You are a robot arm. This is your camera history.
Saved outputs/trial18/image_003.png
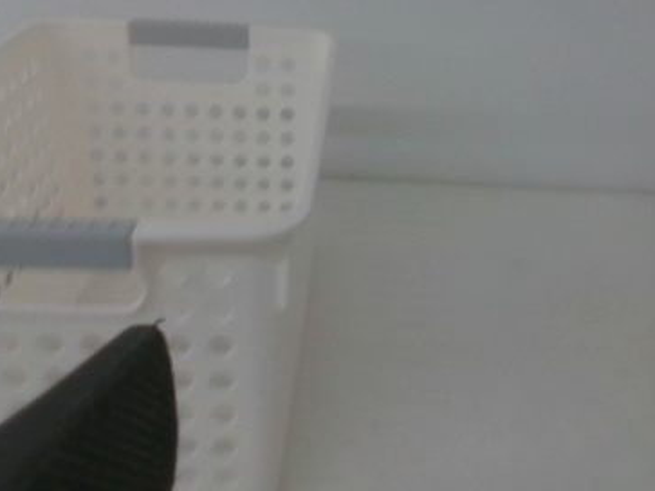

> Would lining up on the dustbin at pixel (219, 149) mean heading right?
No
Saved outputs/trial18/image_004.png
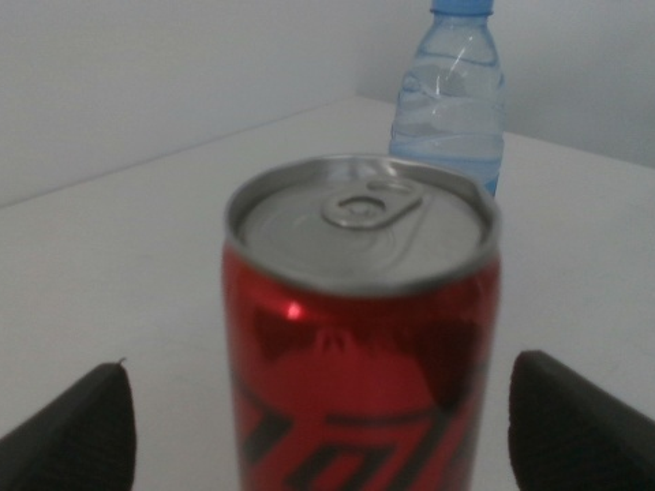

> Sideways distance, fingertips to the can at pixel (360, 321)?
1.6 cm right, more or less.
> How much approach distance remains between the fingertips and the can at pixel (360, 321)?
Roughly 8.2 cm ahead of the tips.
